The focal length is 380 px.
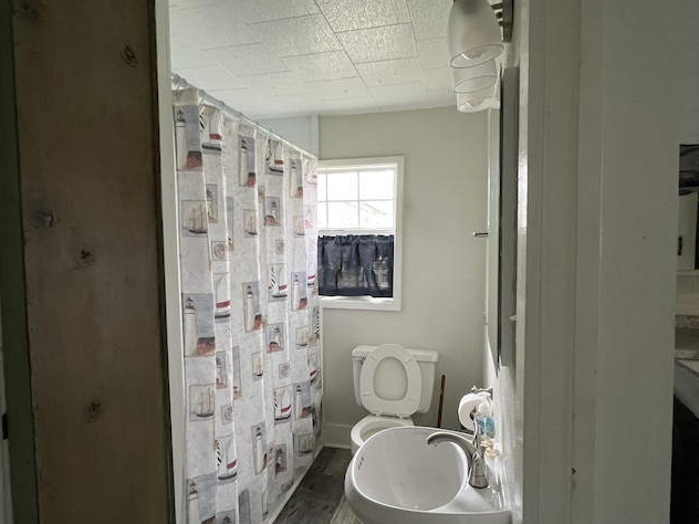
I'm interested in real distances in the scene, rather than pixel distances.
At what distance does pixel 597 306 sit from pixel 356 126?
2381mm

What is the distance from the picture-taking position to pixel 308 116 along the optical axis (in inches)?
105

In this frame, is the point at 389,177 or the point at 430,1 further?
the point at 389,177

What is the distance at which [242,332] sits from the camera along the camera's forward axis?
5.71 ft

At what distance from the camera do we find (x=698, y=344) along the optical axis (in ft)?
3.55

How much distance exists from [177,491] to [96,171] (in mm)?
873

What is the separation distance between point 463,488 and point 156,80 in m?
1.33

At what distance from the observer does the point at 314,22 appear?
4.90ft

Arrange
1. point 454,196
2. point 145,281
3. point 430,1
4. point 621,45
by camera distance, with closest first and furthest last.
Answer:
point 621,45
point 145,281
point 430,1
point 454,196

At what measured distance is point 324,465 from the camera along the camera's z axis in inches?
98.7

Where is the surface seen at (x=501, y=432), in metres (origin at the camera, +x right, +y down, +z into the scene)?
(0.43, 0.48, 1.06)

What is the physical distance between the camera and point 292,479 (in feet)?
7.35

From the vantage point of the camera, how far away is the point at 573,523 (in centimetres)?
48

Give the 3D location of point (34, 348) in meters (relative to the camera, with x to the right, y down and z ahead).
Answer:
(-0.53, 0.15, 0.63)

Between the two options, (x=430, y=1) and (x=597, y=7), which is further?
(x=430, y=1)

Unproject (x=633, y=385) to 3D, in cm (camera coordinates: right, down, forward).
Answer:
(34, 15, 45)

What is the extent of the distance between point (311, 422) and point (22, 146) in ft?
7.30

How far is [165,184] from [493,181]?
98 cm

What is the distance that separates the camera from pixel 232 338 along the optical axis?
1681mm

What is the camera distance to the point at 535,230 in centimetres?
48

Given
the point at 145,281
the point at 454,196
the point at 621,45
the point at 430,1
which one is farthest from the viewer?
the point at 454,196

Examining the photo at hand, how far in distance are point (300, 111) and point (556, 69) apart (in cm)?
233

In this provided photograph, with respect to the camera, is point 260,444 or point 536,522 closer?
point 536,522
